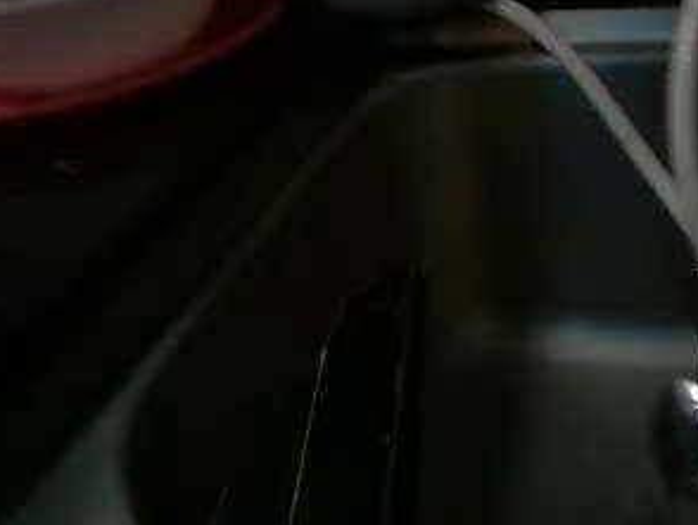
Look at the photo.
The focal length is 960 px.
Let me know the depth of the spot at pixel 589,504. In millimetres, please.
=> 496 mm
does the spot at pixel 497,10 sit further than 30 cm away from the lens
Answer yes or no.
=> yes
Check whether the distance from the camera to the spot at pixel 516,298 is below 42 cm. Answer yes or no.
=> no
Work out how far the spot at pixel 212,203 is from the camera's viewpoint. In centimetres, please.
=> 37.4 cm
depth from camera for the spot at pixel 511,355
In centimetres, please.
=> 56.7 cm
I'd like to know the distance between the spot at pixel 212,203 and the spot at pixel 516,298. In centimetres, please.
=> 24.4 cm
